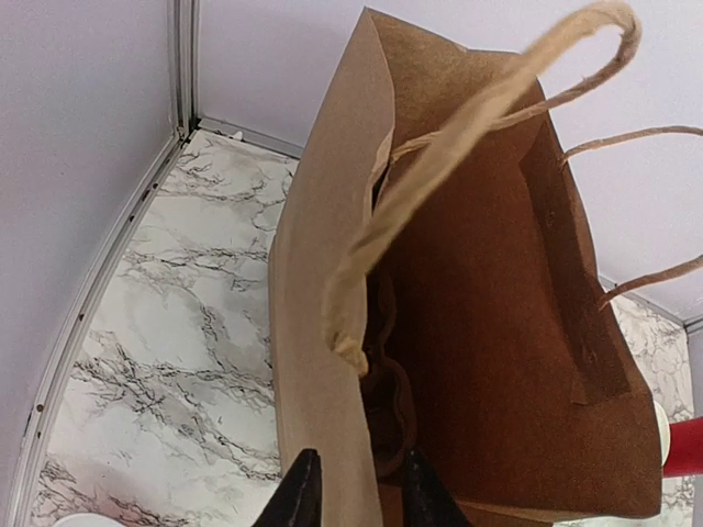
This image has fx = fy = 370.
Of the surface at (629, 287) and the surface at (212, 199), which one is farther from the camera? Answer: That's the surface at (629, 287).
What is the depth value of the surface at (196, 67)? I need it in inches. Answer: Its depth is about 16.7 in.
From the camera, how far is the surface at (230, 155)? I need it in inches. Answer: Roughly 18.6 in.
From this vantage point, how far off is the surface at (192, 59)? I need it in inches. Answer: Close to 16.2 in.
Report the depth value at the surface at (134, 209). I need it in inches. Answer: The surface at (134, 209) sits about 16.2 in away.
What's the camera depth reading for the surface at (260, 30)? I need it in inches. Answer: Around 14.8 in.
